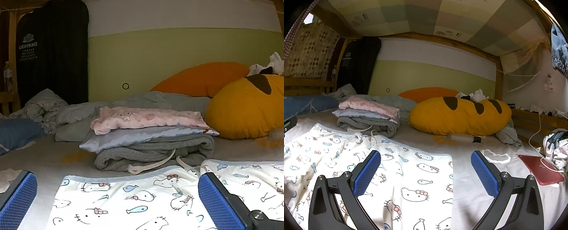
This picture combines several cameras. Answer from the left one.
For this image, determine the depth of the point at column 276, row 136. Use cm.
51.0cm
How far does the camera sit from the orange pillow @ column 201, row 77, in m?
0.968m
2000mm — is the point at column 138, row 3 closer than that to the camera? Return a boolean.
True
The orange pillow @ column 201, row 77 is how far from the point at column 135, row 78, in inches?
15.4in
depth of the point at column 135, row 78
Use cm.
113.0cm
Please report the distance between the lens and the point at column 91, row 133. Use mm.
462mm
